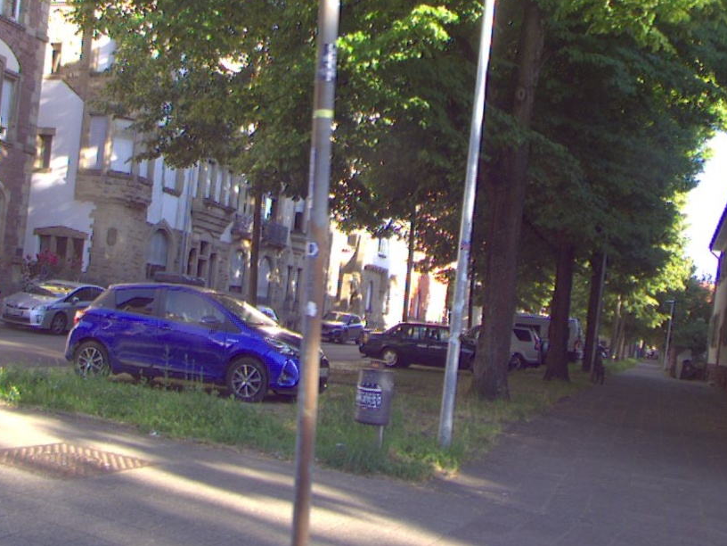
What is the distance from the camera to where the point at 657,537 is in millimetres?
6469

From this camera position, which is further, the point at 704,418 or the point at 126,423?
the point at 704,418

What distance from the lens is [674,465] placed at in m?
10.2

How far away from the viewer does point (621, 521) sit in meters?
6.83

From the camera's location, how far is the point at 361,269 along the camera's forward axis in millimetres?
60573

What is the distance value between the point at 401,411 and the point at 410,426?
555 mm

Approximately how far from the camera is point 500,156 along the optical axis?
14.4m

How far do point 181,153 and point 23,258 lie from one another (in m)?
11.1

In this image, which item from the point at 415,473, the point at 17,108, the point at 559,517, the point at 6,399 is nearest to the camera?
the point at 559,517

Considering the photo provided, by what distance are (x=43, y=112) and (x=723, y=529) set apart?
32.3m

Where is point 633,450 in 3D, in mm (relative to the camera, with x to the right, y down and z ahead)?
(3329, 2129, 11126)

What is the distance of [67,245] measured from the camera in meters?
33.3

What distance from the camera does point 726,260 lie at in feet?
124

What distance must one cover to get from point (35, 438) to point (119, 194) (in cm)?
2658

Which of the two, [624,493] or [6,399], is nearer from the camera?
[624,493]

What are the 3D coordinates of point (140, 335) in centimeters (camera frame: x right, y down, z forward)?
(-319, 86, 1228)

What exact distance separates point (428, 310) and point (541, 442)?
69.1m

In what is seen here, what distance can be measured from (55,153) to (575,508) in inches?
1207

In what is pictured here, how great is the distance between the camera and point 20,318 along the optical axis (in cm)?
2318

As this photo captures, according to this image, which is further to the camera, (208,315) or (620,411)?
(620,411)

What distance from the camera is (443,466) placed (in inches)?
319

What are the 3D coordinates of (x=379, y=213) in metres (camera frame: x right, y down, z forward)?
(0.41, -1.64, 25.68)

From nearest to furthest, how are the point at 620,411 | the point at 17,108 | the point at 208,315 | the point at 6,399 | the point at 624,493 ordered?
the point at 624,493 < the point at 6,399 < the point at 208,315 < the point at 620,411 < the point at 17,108
